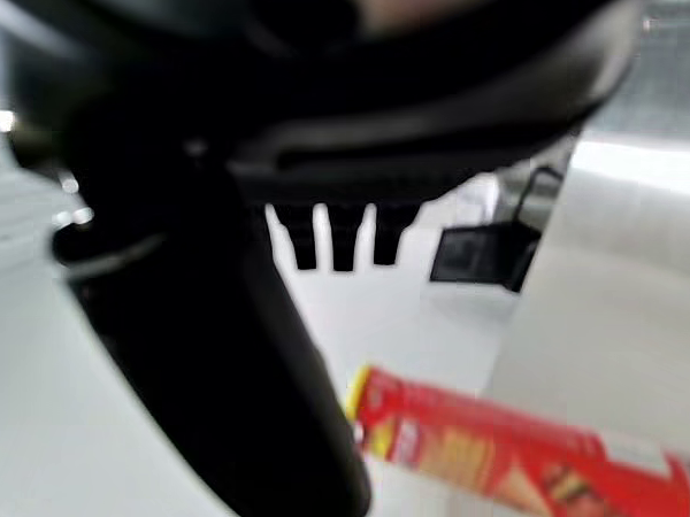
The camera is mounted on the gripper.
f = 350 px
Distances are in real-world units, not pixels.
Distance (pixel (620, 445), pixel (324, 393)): 22 centimetres
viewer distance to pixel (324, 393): 7 centimetres
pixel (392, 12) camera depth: 4 centimetres
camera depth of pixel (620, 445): 20 centimetres
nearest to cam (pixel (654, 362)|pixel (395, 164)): pixel (395, 164)
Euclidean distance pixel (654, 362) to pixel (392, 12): 33 centimetres
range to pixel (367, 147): 6 centimetres
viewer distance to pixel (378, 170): 7 centimetres
